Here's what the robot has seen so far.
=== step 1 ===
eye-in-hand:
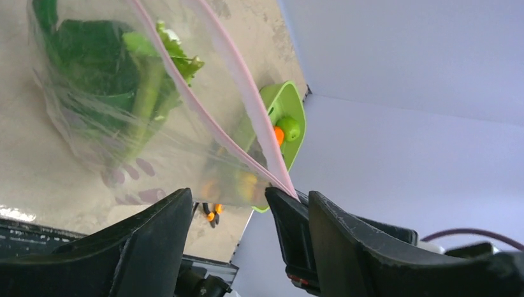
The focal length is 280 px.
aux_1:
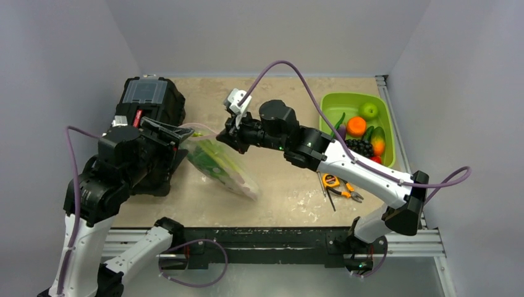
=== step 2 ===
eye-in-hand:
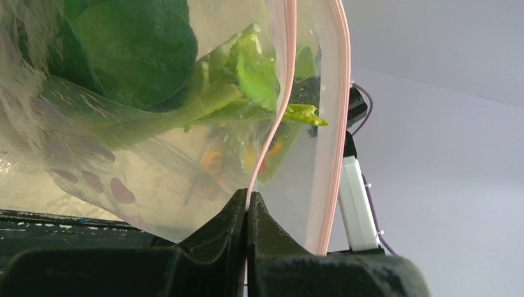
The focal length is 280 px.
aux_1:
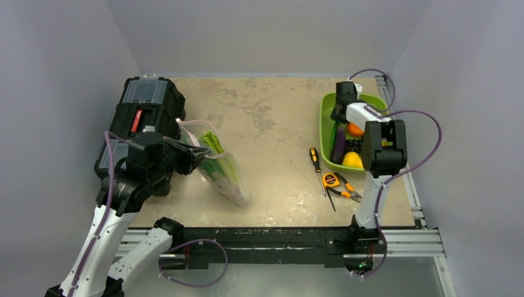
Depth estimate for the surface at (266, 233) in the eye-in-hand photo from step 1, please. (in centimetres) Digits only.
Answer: 95.8
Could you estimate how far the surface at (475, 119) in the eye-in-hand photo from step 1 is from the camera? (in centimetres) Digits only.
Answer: 88.8
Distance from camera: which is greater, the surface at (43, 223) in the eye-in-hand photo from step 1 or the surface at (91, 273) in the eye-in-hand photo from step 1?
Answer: surface at (43, 223) in the eye-in-hand photo from step 1
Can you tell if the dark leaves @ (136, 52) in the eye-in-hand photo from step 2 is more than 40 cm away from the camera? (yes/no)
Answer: no
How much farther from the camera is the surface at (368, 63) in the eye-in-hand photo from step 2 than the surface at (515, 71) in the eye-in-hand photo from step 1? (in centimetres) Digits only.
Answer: 25.4
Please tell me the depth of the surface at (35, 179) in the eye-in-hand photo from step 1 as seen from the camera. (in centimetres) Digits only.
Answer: 37.6
